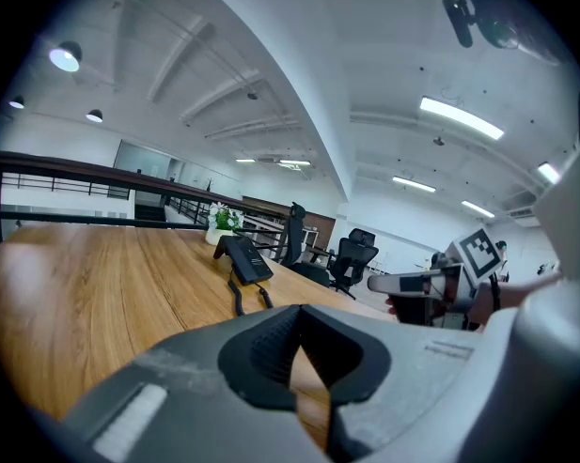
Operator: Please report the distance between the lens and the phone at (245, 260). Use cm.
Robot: The phone at (245, 260) sits about 43.2 centimeters away.
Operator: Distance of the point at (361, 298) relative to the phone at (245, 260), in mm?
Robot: About 2666 millimeters, straight-line.
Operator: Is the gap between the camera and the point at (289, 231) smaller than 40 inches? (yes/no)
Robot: No.
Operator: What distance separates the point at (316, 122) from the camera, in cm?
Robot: The depth is 148.7 centimeters.
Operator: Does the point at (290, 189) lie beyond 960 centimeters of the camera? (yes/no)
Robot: No.
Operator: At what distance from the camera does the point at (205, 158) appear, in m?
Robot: 5.469 meters.
